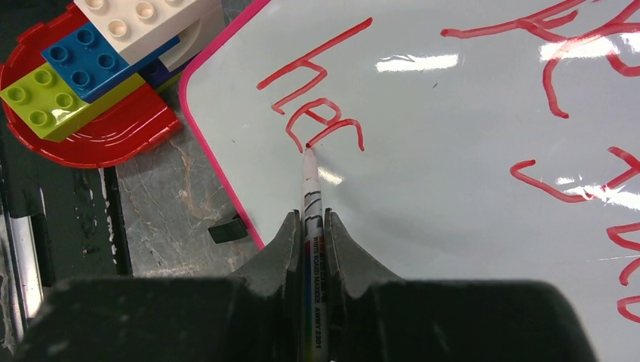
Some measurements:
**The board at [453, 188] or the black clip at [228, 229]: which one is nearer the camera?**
Looks like the board.

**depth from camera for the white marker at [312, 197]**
The depth is 6.1 inches.

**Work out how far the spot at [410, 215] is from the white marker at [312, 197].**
roughly 2.2 inches

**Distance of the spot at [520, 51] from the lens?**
Approximately 5.2 inches.

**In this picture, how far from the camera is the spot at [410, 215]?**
6.8 inches from the camera.

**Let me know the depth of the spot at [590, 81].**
Roughly 5.0 inches from the viewpoint.

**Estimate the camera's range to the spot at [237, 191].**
It's roughly 8.6 inches from the lens.

